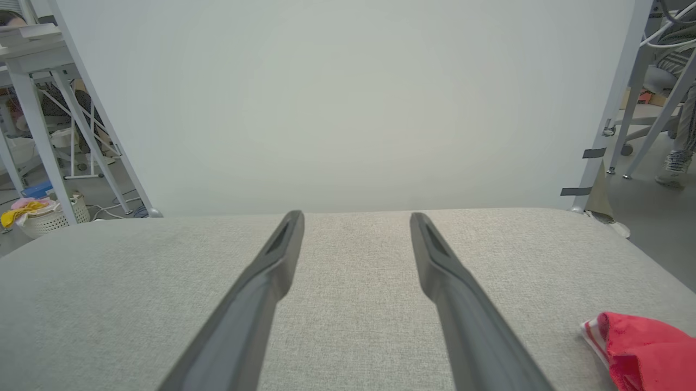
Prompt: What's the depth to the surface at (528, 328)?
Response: 0.242 m

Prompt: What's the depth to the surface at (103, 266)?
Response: 0.380 m

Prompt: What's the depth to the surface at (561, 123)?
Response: 0.540 m

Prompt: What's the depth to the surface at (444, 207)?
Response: 0.673 m

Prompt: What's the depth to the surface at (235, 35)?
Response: 0.543 m

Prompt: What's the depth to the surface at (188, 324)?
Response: 0.276 m

